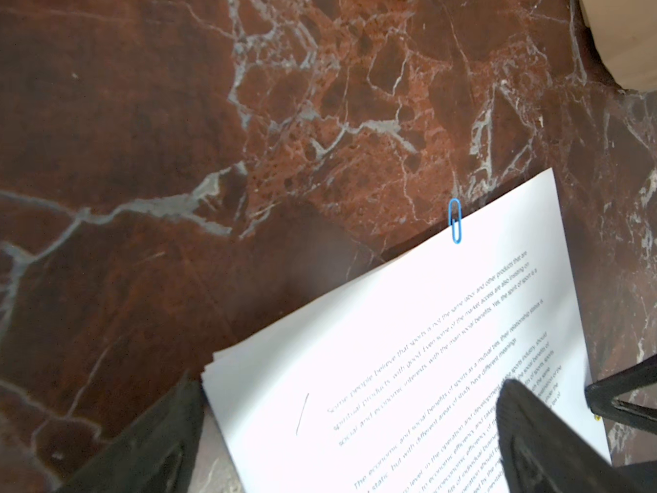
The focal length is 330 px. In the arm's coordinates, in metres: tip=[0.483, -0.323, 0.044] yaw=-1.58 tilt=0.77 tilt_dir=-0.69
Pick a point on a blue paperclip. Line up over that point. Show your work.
Blue paperclip: at (455, 221)
Where the gripper would land: (307, 369)
Gap right in the picture ≈ 0.078 m
Gap up in the picture ≈ 0.053 m
Picture right, in the arm's axes = (cos(yaw), sin(yaw)) = (cos(-1.58), sin(-1.58)) = (-0.009, -1.000)
Picture up, in the arm's axes = (-sin(yaw), cos(yaw)) = (1.000, -0.009)
Move = gap right × picture right + gap up × picture up = 0.078 × (-0.009, -1.000) + 0.053 × (1.000, -0.009) = (0.052, -0.078) m
Target = tip + move = (0.483, -0.323) + (0.052, -0.078) = (0.535, -0.401) m
Length of the move = √(0.052² + (-0.078)²) = 0.094 m
Lined up before the move (within 0.02 m)? 0.094 ≥ 0.02, so no
